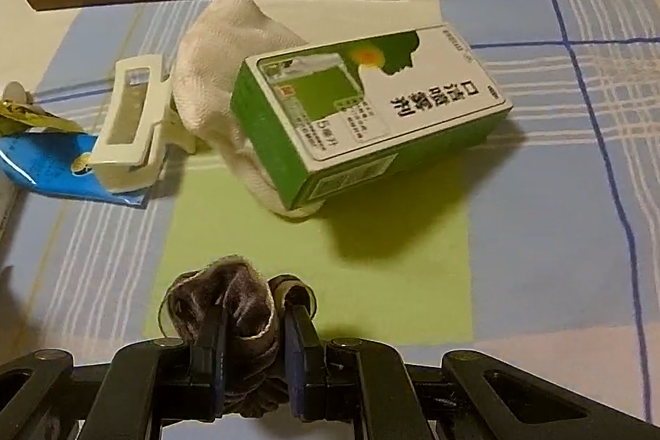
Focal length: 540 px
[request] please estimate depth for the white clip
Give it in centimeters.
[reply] 28.8
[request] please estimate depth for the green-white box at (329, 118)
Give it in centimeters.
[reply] 20.1
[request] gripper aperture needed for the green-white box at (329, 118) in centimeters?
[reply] 5.9
